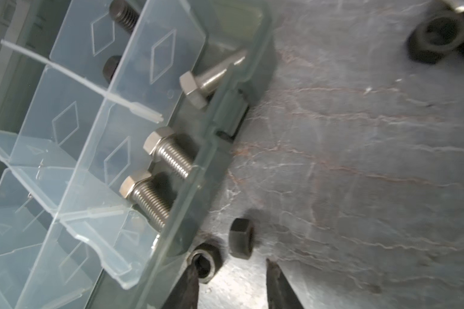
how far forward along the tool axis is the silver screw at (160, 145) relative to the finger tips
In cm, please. 7.1 cm.
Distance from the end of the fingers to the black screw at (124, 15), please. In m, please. 0.170 m.
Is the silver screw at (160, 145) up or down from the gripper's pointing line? Up.
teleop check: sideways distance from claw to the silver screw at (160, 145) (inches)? 1.9 in to the left.
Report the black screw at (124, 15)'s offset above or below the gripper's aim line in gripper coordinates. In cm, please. 10.8 cm up.
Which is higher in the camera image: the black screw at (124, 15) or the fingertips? The black screw at (124, 15).
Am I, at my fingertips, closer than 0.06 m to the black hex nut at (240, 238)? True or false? True.
